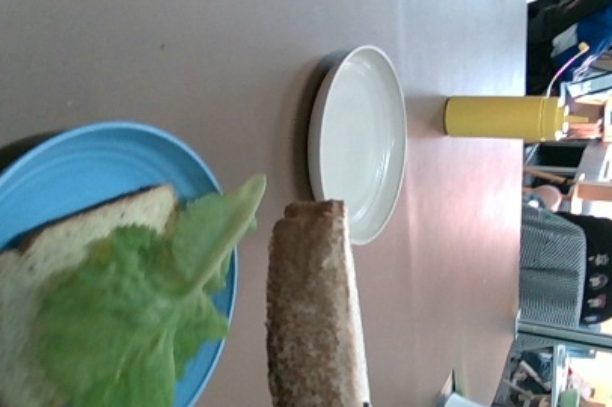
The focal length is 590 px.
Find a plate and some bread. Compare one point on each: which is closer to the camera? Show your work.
Plate: pixel (358, 119), depth ≈ 62.3 cm
Bread: pixel (314, 330), depth ≈ 13.5 cm
Compare the depths: 13.5 < 62.3
Closer to the camera: bread
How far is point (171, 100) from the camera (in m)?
0.383
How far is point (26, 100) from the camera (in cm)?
29.4
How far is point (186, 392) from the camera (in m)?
0.386
